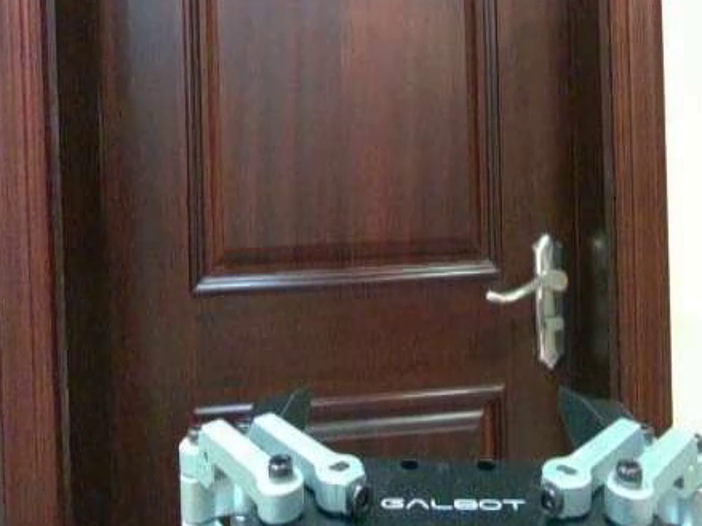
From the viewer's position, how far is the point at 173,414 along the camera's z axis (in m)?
0.771

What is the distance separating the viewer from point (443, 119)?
743 millimetres

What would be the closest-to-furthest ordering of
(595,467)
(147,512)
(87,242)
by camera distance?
(595,467)
(87,242)
(147,512)

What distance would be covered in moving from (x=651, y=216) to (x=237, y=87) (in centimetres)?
57.3

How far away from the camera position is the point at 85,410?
70.7 cm

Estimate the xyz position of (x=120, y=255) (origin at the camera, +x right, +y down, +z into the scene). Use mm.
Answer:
(-311, -11, 760)

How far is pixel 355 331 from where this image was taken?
2.492ft

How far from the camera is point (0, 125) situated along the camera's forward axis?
0.655 metres

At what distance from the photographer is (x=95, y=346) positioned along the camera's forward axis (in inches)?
28.78

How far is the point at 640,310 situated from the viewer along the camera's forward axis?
62.8cm

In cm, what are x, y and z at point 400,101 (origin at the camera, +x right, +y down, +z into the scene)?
(7.5, -17.7, 74.5)

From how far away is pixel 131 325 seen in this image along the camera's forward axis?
0.765 meters

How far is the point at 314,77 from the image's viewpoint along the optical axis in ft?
2.447

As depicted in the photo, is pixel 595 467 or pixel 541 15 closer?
pixel 595 467

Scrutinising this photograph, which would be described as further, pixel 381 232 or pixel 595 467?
pixel 381 232

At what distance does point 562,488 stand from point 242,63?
0.701 m

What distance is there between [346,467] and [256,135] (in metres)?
0.650

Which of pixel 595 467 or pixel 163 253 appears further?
pixel 163 253

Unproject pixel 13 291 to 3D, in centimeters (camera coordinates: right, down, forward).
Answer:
(-38.8, 2.3, 65.9)

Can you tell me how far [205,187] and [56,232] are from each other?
0.181 meters

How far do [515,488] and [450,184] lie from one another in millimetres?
637

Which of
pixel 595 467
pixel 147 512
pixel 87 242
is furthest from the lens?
pixel 147 512

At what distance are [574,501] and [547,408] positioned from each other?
678 millimetres
